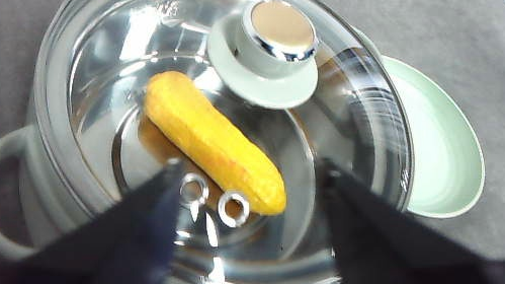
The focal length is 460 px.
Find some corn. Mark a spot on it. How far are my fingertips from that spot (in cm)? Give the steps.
Where the fingertips would meet: at (251, 174), depth ≈ 13.3 cm
Corn: at (215, 140), depth ≈ 32.6 cm
Forward = object depth - fingertip depth = 32.6 - 13.3 = 19.3 cm
Right of the fingertips ≈ -2.6 cm
Down from the fingertips ≈ 1.5 cm
Straight-line distance = √(forward² + right² + down²) = √(19.3² + (-2.6)² + 1.5²) = 19.5 cm
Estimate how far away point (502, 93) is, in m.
0.664
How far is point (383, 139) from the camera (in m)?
0.328
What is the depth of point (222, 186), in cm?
33.2
